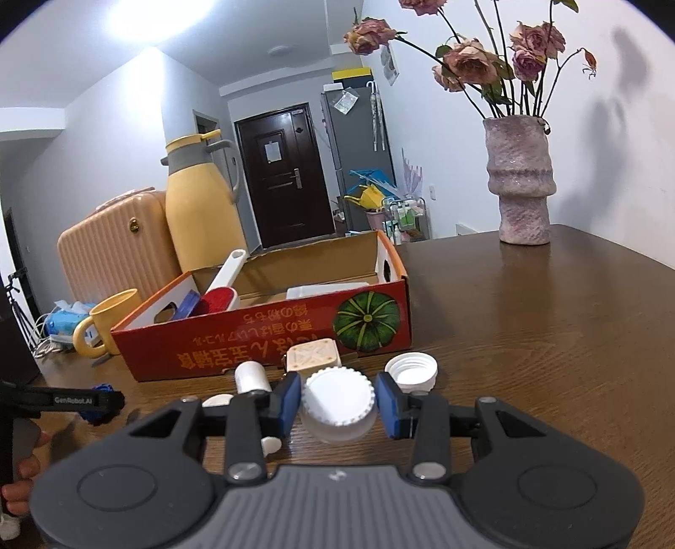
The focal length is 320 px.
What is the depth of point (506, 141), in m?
0.429
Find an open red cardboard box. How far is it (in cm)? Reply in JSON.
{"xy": [253, 338], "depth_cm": 28.1}
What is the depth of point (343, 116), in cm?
261.2
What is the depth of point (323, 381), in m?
0.138
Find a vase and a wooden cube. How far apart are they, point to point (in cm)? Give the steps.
Vase: at (521, 178), depth ≈ 44.1 cm
Wooden cube: at (312, 357), depth ≈ 24.7 cm
Difference in the image plane ≈ 42.3 cm
Depth difference = 44.1 − 24.7 = 19.4 cm
Distance = √(difference in the image plane² + depth difference²) = √(42.3² + 19.4²) = 46.5 cm
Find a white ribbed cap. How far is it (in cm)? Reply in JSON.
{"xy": [340, 401], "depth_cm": 12.9}
